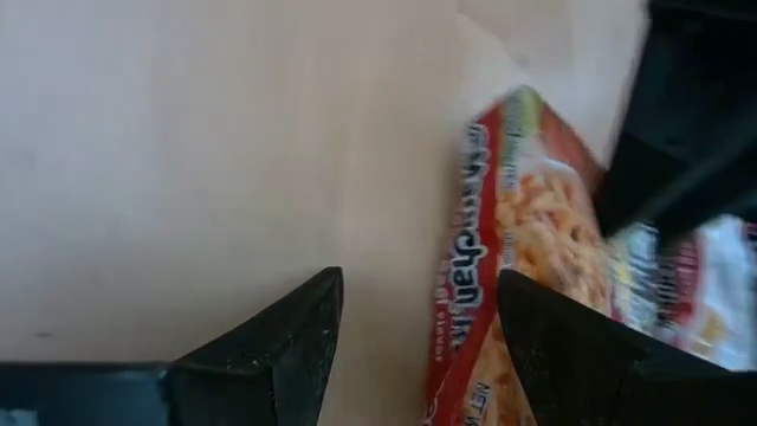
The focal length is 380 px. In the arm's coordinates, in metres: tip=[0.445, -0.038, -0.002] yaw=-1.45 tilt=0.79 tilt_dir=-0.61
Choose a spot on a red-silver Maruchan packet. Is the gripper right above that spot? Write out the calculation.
Red-silver Maruchan packet: at (524, 224)
Where the gripper would land: (407, 284)
Gap right in the image ~ 0.027 m
Gap up in the image ~ 0.018 m
Image right, in the arm's axes = (cos(yaw), sin(yaw)) = (cos(-1.45), sin(-1.45)) = (0.121, -0.993)
Image up, in the arm's axes = (-sin(yaw), cos(yaw)) = (0.993, 0.121)
Move = gap right * image right + gap up * image up = 0.027 * (0.121, -0.993) + 0.018 * (0.993, 0.121) = (0.021, -0.025) m
Goal = tip + move = (0.445, -0.038) + (0.021, -0.025) = (0.466, -0.063) m
Length of the move = sqrt(0.021**2 + (-0.025)**2) = 0.033 m
Lined up (within 0.02 m)? 0.033 >= 0.02, so no
